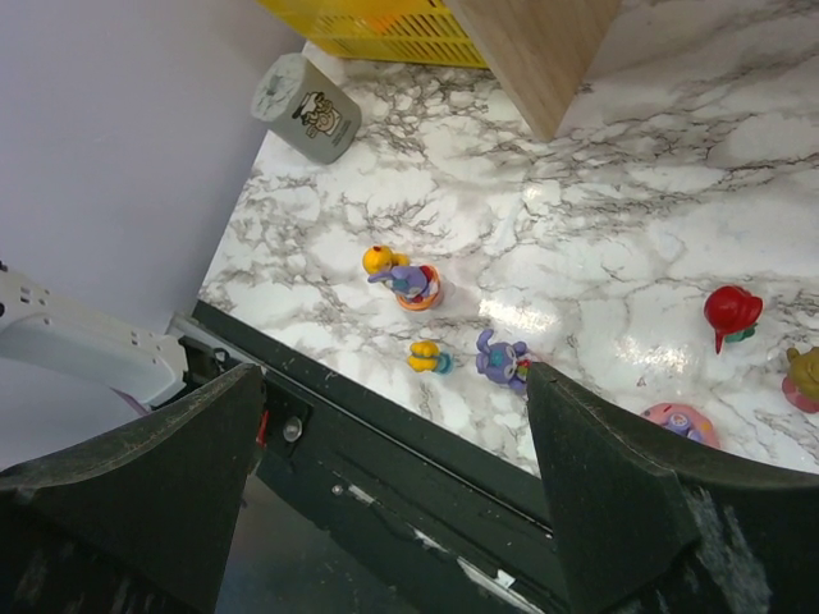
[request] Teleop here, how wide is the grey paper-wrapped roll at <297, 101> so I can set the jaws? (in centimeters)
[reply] approximately 9.8cm
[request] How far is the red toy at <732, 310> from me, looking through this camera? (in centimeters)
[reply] approximately 34.6cm
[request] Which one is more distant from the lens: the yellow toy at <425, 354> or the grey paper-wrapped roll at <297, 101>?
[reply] the grey paper-wrapped roll
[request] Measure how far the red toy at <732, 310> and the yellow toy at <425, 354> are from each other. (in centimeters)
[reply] approximately 25.4cm
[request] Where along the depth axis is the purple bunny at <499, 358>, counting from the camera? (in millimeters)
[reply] approximately 428mm
